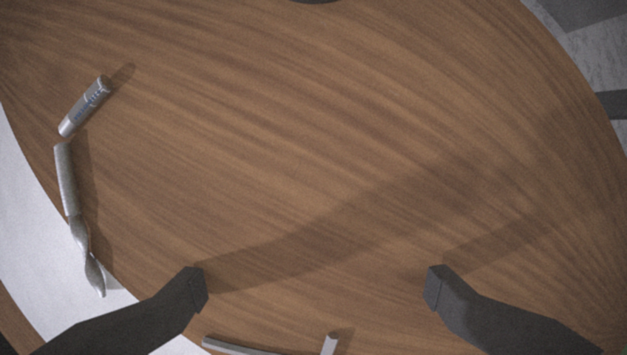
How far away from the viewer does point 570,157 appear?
0.110 m

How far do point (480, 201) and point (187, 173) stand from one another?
144 mm

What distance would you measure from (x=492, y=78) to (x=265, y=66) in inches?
4.48

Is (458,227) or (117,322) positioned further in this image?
(458,227)

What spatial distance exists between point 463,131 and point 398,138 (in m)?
0.035

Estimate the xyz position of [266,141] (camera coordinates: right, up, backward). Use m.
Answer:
(-0.020, 0.015, -0.105)

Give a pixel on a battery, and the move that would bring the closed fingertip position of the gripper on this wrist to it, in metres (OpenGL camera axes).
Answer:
(86, 105), offset (-0.118, 0.088, 0.019)

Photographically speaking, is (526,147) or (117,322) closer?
(117,322)

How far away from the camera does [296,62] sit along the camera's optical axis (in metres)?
0.101

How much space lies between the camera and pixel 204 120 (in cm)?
10.3

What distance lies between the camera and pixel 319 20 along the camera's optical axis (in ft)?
0.323

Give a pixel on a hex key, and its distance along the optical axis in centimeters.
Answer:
(251, 350), 11.5 centimeters

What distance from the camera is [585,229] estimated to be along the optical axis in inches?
4.67

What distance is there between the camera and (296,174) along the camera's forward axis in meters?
0.107

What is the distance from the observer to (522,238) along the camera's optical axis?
116 millimetres

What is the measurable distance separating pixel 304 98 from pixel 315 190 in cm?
3.9

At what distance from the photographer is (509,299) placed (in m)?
0.122

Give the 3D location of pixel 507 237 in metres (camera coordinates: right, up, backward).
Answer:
(0.112, -0.034, -0.115)
